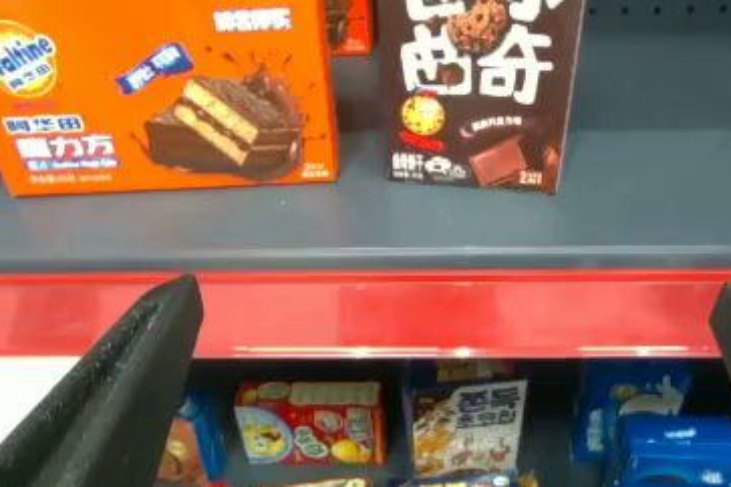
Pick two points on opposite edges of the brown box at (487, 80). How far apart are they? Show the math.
True size ≈ 8.7 cm
Edges: (385, 80), (572, 80)
Size in pixels = 572 - 385 = 187 px
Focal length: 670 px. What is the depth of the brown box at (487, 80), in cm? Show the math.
Distance from the camera = focal length × true size / size in pixels = 670 × 8.7 / 187 = 31.2 cm
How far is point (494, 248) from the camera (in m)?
0.31
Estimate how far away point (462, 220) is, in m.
0.33
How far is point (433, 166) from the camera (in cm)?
34.3
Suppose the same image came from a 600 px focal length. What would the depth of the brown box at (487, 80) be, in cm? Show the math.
Distance from the camera = focal length × true size / size in pixels = 600 × 8.7 / 187 = 27.9 cm
